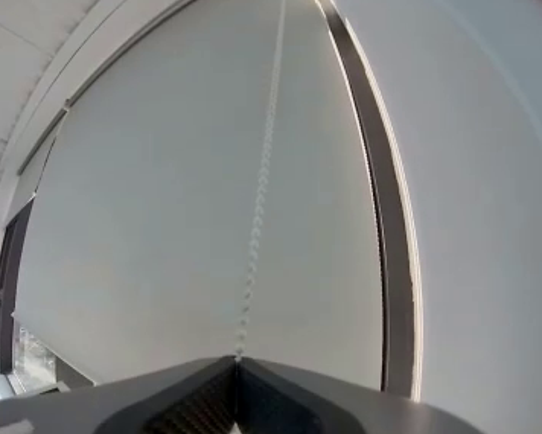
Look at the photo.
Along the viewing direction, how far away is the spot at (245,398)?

8.1 centimetres

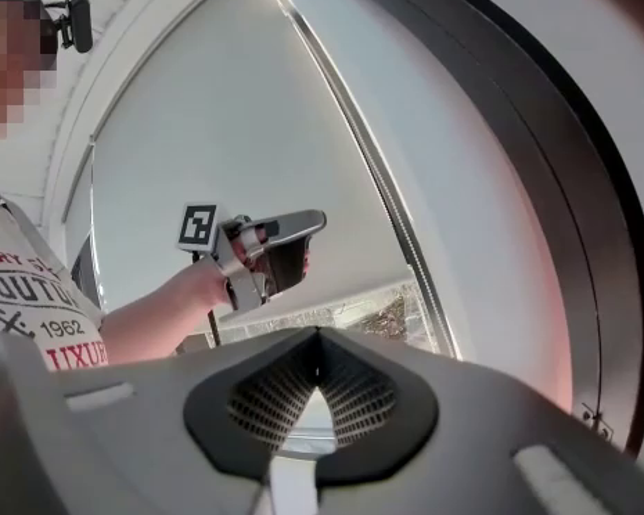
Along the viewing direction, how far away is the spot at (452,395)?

5.3 centimetres

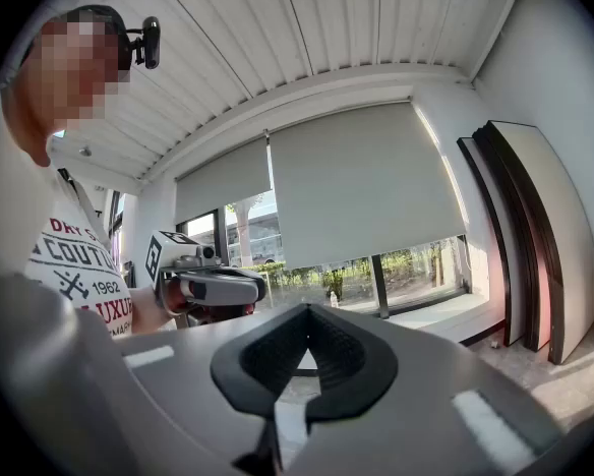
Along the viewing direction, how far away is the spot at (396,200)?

109.9 centimetres

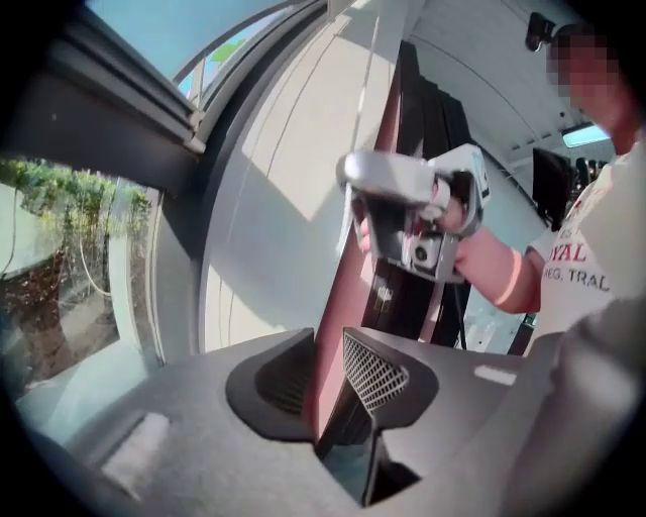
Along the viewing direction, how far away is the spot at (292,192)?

24.2 centimetres

